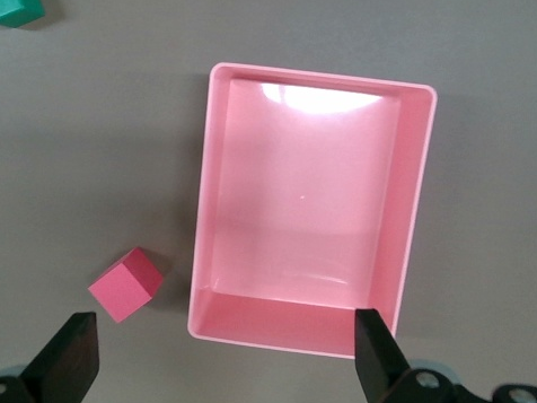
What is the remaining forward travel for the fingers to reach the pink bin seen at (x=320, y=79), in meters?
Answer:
0.346 meters
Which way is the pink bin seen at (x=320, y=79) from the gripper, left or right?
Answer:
right
